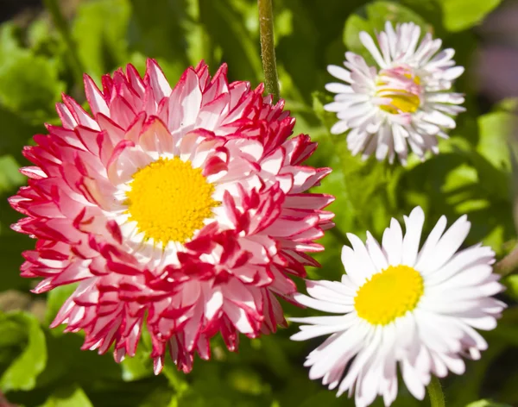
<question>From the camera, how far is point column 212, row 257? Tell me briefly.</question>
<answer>Point column 212, row 257 sits about 12.2cm away.</answer>
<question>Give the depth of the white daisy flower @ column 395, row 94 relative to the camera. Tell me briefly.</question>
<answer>Roughly 14.5cm.</answer>
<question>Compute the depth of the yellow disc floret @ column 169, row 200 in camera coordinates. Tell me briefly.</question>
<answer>Close to 12.7cm.</answer>
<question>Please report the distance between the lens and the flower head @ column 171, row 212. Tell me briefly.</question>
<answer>12.7cm from the camera.</answer>
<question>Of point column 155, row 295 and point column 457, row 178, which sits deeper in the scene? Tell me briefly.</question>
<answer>My answer is point column 457, row 178.</answer>
